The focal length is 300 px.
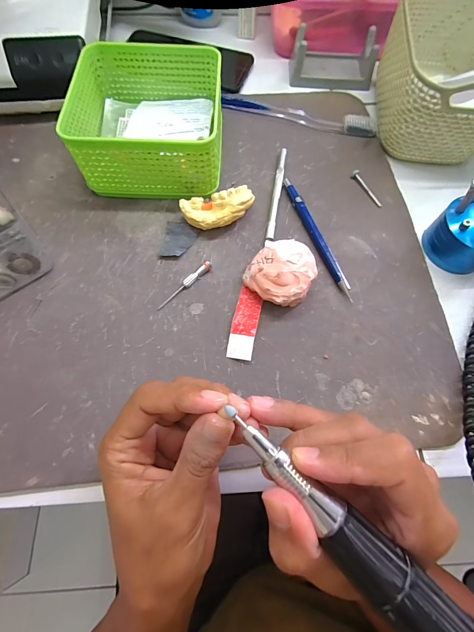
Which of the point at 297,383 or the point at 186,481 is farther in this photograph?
the point at 297,383

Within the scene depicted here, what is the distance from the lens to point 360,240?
0.931 ft

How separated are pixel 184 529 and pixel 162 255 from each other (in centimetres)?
20.4

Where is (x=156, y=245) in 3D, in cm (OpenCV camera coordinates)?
(-7.4, -6.4, 27.6)

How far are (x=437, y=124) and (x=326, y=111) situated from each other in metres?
0.12

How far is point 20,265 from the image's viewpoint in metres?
0.25

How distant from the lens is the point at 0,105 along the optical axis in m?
0.31

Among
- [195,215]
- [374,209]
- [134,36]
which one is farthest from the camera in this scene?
[134,36]

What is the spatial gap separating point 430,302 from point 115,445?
0.874 feet

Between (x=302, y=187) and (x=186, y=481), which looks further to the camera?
(x=302, y=187)

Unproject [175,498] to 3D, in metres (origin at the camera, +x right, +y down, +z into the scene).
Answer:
(-0.030, 0.088, 0.145)

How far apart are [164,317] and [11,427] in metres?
0.14

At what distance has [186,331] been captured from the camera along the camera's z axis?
24.6 centimetres

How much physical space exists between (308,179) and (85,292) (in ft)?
0.79

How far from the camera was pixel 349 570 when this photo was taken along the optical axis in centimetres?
12.2

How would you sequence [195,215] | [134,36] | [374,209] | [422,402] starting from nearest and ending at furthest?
[422,402], [195,215], [374,209], [134,36]

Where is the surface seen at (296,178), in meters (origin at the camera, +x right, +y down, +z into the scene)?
(0.062, -0.142, 0.310)

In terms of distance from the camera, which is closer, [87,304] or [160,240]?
[87,304]

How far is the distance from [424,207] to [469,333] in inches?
5.28

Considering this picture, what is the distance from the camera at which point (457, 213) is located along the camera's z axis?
0.834ft

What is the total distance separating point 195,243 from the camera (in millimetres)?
278

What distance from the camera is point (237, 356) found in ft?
0.78

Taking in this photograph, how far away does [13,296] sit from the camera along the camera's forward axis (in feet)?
0.83
